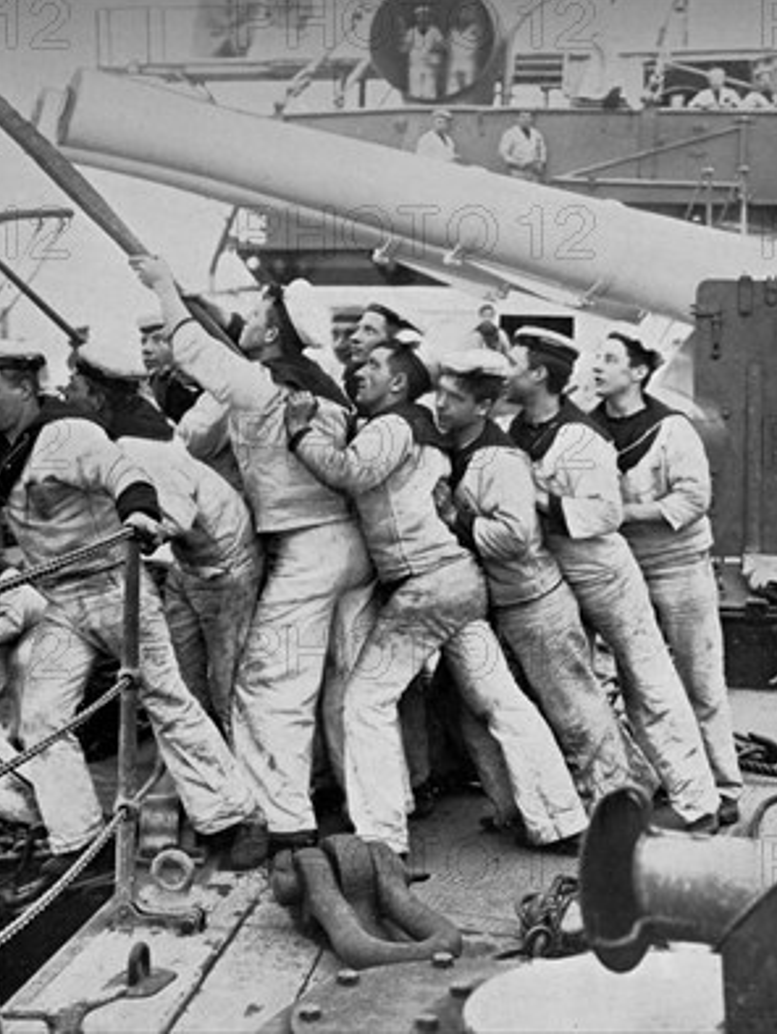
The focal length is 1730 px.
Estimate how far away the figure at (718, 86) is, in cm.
1132.8
